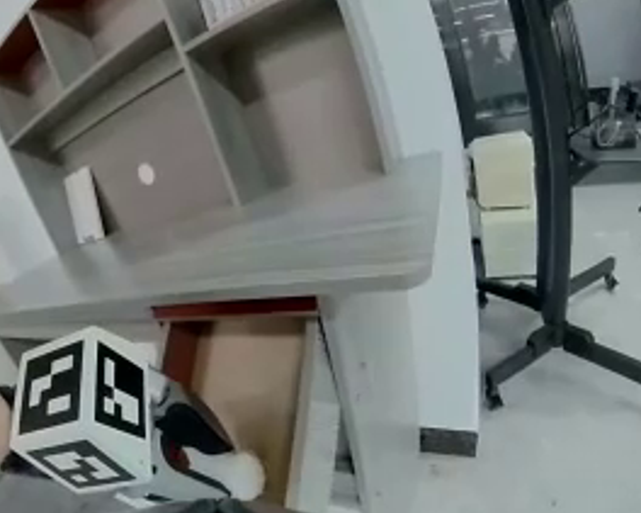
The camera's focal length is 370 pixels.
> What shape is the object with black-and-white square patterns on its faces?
A cube
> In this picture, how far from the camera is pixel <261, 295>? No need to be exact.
About 265 mm.
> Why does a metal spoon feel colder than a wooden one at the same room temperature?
Metal conducts heat away from your hand faster than wood does.
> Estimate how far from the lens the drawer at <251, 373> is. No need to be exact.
About 379 mm.
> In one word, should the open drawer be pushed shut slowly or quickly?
Slowly
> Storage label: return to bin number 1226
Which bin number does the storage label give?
The label gives bin number 1226.
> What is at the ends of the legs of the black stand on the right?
Small wheels
